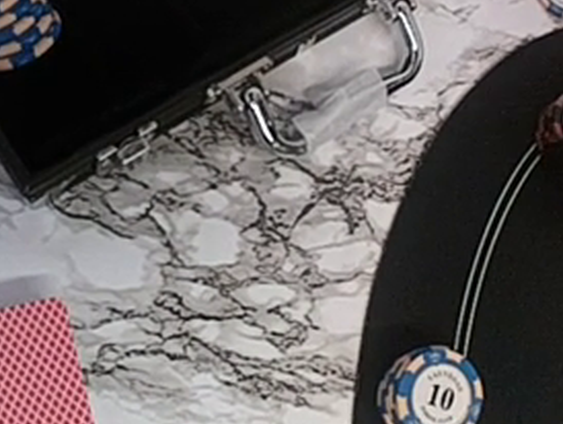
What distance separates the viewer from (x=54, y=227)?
10.80 inches

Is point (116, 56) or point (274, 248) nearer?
point (116, 56)

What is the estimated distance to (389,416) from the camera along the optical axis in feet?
0.92

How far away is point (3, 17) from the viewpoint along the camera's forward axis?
26.0 cm

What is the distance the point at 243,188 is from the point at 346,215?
0.05m

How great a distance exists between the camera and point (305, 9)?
0.979 feet

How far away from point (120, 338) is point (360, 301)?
0.343ft

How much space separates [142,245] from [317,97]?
0.11 meters

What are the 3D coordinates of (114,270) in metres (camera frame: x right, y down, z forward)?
(-0.068, 0.024, 0.276)

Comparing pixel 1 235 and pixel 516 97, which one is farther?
pixel 516 97

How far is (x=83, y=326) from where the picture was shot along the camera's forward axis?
26.6 cm

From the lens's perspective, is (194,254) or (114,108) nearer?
(114,108)

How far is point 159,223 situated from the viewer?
0.942 ft

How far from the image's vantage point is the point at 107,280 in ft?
0.90

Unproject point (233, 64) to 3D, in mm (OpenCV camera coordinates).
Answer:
(-19, -60, 280)

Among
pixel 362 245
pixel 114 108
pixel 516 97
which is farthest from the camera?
pixel 516 97

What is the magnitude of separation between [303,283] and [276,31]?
0.353ft

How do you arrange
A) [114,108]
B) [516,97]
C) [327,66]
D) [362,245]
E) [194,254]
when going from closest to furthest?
[114,108] < [194,254] < [362,245] < [327,66] < [516,97]

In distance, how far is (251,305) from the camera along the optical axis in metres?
0.29

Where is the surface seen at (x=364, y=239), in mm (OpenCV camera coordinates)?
(37, 12, 311)

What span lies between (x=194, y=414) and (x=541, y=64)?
26.4 cm

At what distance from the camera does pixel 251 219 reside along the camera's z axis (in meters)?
0.30

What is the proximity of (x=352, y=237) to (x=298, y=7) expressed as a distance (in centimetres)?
10.5
